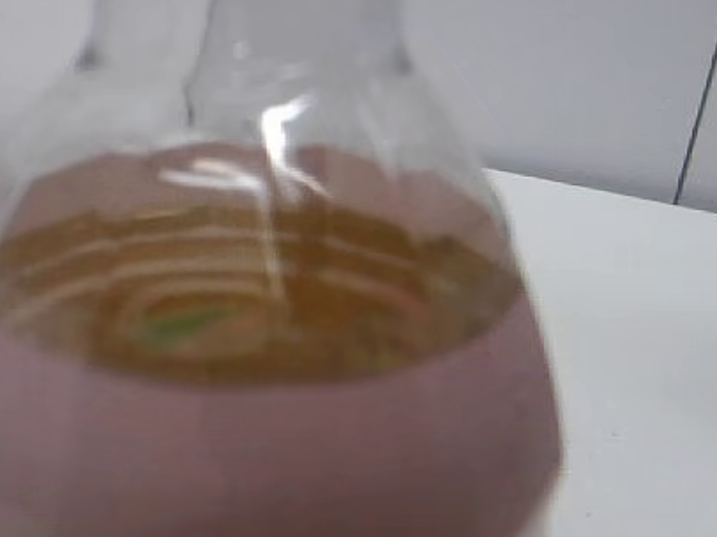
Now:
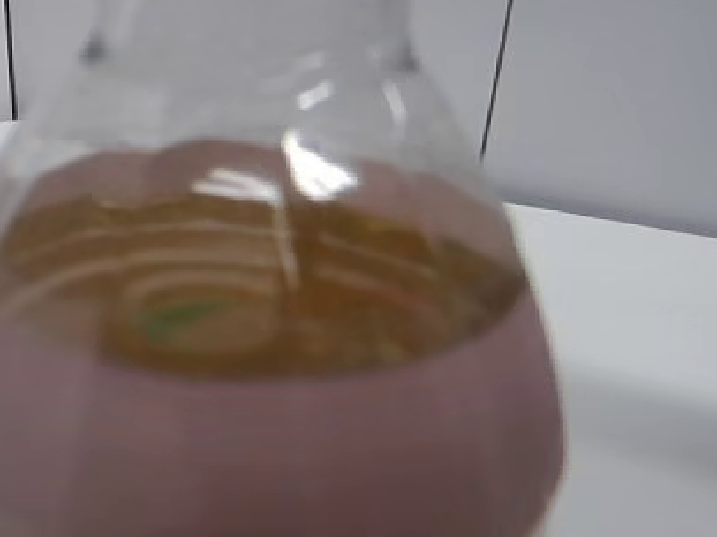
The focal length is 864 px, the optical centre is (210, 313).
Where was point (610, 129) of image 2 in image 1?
out of view
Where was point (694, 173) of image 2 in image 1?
out of view
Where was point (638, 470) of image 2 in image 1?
out of view
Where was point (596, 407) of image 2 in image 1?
out of view
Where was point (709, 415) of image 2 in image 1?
out of view
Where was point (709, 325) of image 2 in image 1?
out of view
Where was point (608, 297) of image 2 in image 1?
out of view
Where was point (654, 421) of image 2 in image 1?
out of view
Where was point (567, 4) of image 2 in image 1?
out of view
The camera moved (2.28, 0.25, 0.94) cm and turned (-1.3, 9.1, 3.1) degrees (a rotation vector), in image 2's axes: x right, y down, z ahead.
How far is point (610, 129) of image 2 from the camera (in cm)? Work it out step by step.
Same point in image 1: out of view, so can't triangulate
Depth by eye ≈ 50.8 cm
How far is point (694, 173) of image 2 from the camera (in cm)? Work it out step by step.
Same point in image 1: out of view, so can't triangulate
Depth by eye ≈ 49.6 cm
